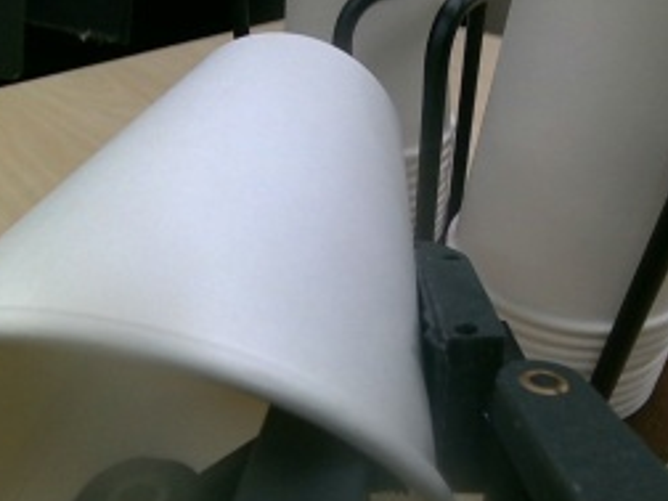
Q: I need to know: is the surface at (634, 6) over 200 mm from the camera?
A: No.
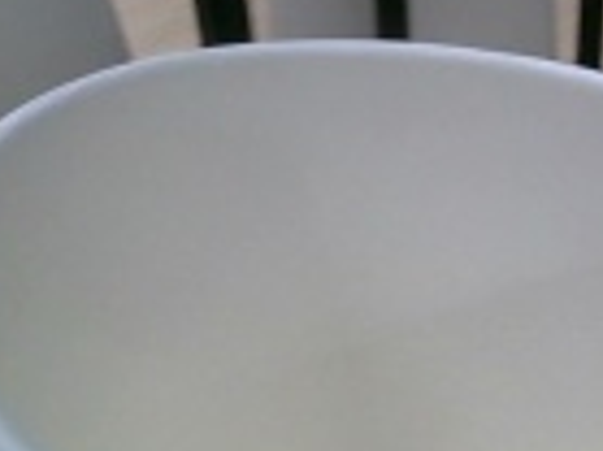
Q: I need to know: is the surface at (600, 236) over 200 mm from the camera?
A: No.
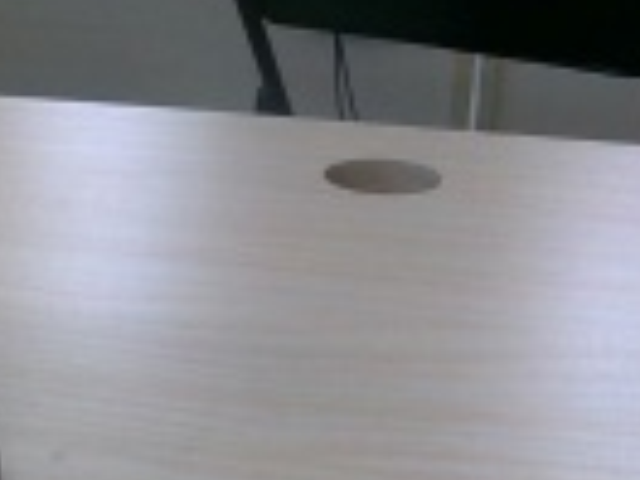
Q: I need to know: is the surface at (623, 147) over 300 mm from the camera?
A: Yes.
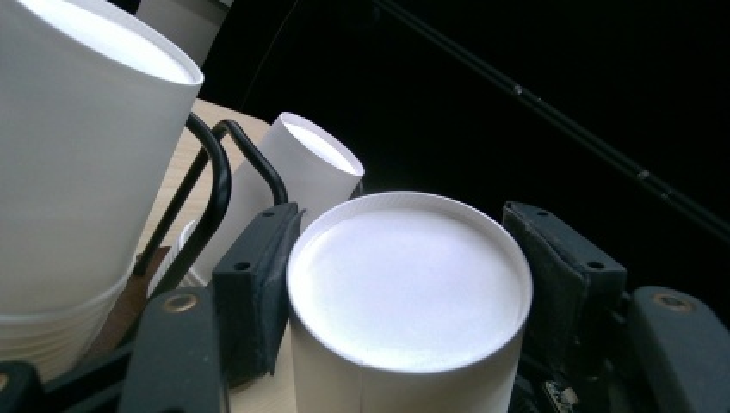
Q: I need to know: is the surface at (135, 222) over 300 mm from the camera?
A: No.
